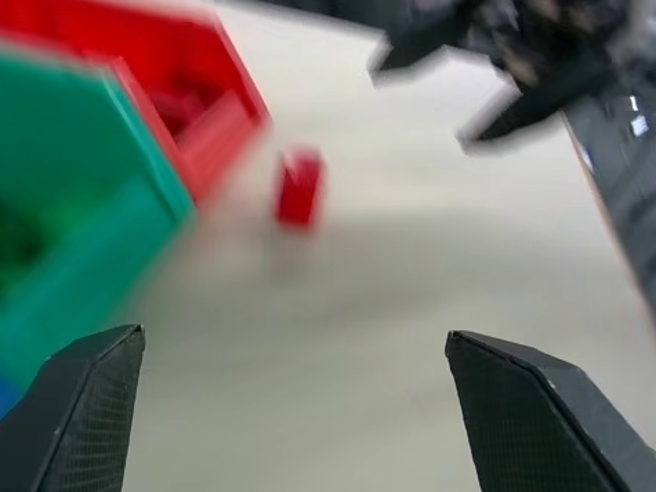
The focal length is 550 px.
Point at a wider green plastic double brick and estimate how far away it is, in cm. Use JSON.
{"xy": [26, 219], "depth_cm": 24.1}
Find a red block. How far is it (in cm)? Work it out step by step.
Pixel: (300, 198)
Edge pixels: (295, 226), (306, 151)
Size in the image = √((306 - 295)² + (226 - 151)²) = 76 px
Physical size ≈ 3.8 cm
Distance = focal length · physical size / size in the image = 550 · 3.8 / 76 = 27.5 cm
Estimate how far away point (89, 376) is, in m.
0.074
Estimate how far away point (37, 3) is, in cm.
30.0
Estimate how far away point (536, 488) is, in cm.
7.2
